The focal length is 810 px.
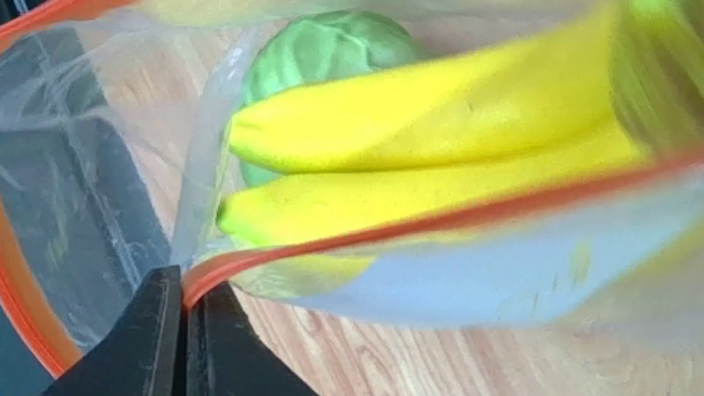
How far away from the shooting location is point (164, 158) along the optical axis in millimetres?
435

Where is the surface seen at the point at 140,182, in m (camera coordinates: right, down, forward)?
(-0.118, -0.009, 0.439)

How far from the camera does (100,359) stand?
9.8 centimetres

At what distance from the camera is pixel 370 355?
39.0 centimetres

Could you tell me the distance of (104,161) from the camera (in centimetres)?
44.7

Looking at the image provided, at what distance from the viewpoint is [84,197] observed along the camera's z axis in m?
0.45

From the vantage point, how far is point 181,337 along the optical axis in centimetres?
11.1

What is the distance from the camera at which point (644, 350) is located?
35.0cm

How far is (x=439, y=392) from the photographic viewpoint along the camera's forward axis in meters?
0.38

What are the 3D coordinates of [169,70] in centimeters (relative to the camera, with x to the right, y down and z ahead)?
(-9.9, -6.9, 42.9)

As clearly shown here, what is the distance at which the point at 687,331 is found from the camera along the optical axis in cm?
34.5
